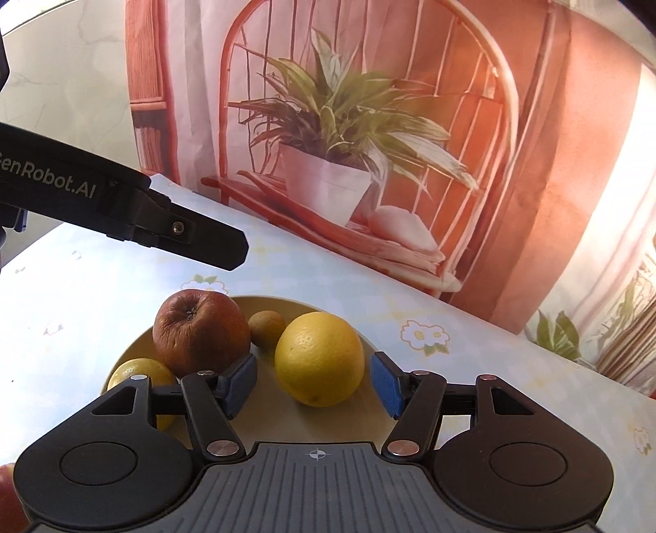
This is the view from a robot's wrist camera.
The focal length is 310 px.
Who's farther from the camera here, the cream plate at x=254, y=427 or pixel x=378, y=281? Pixel x=378, y=281
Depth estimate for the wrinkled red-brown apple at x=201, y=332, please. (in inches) 6.5 inches
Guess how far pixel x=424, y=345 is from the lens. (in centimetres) 24.1 centimetres
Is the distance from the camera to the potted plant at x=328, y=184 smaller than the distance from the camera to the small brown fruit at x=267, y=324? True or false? False
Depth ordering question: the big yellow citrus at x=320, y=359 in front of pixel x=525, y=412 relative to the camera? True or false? False
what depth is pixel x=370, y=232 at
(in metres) 0.378 metres
